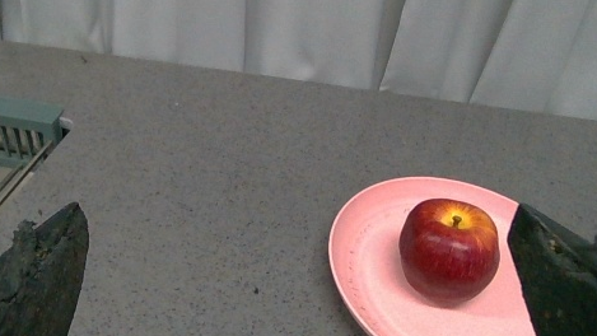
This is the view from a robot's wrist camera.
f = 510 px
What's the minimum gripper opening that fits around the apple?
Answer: 7.3 centimetres
